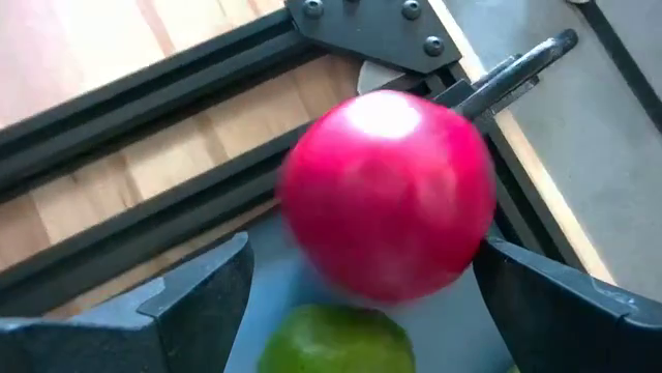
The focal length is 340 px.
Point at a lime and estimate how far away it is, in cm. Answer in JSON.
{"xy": [336, 337], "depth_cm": 10.3}
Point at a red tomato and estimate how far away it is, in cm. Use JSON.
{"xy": [388, 197], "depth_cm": 8.3}
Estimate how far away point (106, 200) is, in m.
0.151
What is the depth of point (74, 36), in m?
0.164
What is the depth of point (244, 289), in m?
0.097
